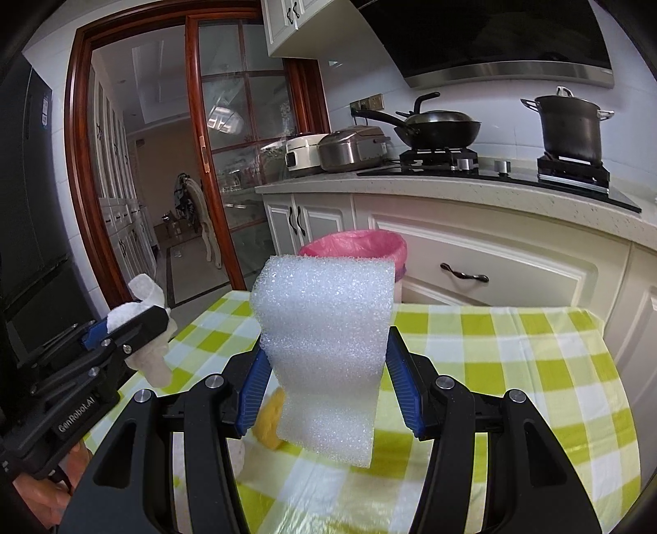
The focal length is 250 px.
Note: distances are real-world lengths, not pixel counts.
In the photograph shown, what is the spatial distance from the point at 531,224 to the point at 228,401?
0.507m

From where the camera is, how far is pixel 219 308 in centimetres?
54.1

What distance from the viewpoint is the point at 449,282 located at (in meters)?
0.573

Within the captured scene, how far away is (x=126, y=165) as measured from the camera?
7.366ft

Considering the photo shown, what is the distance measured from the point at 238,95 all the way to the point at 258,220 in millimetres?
841

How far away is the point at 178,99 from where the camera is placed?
319.6 centimetres

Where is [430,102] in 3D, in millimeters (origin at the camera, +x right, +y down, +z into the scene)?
(456, -768, 900)

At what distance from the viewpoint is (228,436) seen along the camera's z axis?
0.061 meters

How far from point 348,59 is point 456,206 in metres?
1.296

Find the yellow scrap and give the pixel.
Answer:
(271, 423)

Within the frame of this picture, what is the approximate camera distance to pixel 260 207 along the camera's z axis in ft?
5.053

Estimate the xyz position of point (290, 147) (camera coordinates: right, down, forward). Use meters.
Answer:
(-0.219, -0.677, 1.257)

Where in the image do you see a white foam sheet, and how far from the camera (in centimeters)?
(329, 345), 9.1 centimeters

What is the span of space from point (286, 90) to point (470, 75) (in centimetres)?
121.6

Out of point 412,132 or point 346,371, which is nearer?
point 346,371

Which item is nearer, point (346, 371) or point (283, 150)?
point (346, 371)

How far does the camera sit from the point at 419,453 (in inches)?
7.78

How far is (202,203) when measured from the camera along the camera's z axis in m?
2.299

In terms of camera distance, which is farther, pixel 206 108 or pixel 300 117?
pixel 300 117
